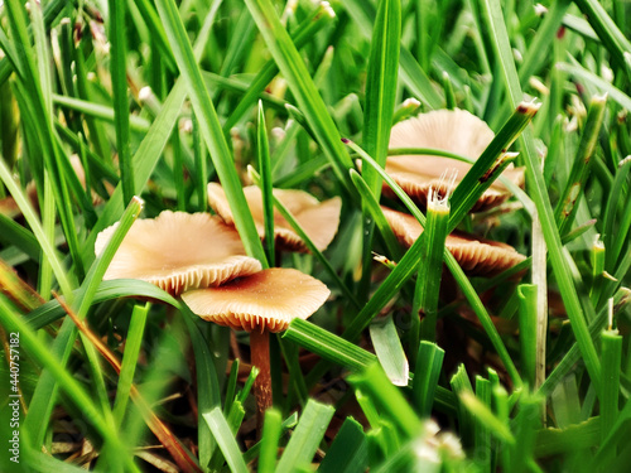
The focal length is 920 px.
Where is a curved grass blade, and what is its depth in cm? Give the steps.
Position in the image: (265, 184)
Endpoints: (260, 101), (271, 262)
Span in pixels = √((271 - 260)² + (262 - 101)²) = 161 px
True span ≈ 3.1 cm
Distance from the camera = focal length · true span / span in pixels = 920 · 3.1 / 161 = 17.7 cm
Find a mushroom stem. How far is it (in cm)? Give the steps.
Position in the image: (263, 372)
Endpoints: (259, 432), (260, 332)
Span in pixels = √((260 - 259)² + (432 - 332)²) = 100 px
True span ≈ 1.9 cm
Distance from the camera = focal length · true span / span in pixels = 920 · 1.9 / 100 = 17.5 cm
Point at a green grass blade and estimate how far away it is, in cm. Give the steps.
Position in the image: (70, 328)
Endpoints: (32, 439), (135, 197)
Span in pixels = √((135 - 32)² + (439 - 197)²) = 263 px
True span ≈ 4.4 cm
Distance from the camera = focal length · true span / span in pixels = 920 · 4.4 / 263 = 15.4 cm
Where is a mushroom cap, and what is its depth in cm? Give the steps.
Position in the image: (178, 252)
Endpoints: (95, 249), (260, 264)
Span in pixels = √((260 - 95)² + (264 - 249)²) = 166 px
True span ≈ 3.3 cm
Distance from the camera = focal length · true span / span in pixels = 920 · 3.3 / 166 = 18.3 cm
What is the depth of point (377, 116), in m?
0.18
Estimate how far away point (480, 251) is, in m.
0.18
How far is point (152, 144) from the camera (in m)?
0.19
